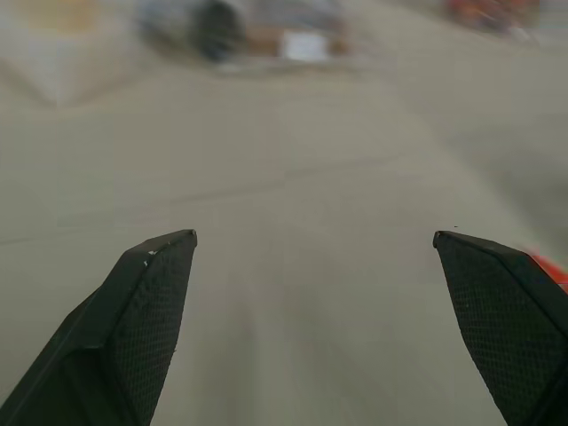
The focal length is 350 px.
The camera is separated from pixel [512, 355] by 0.07 meters.
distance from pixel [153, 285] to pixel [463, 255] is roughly 0.07 meters
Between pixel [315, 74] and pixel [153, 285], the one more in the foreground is pixel [153, 285].
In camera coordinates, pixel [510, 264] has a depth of 0.07 meters.
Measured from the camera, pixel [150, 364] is 0.07 meters away.
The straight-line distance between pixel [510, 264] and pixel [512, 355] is 0.02 meters.
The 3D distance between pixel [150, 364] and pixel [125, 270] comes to 0.02 meters.
